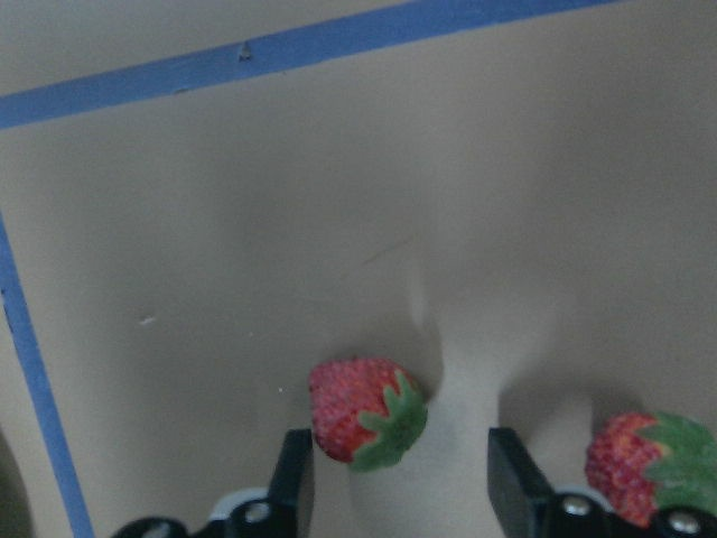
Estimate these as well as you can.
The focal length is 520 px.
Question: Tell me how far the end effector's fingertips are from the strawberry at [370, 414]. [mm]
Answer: 33mm

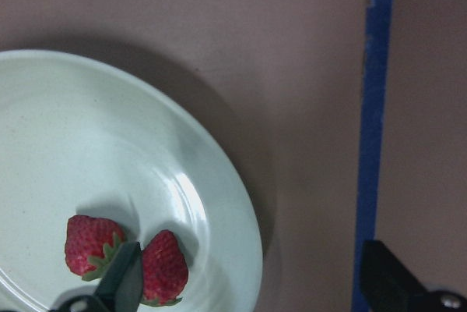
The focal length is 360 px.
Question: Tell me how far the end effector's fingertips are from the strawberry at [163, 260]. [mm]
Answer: 51mm

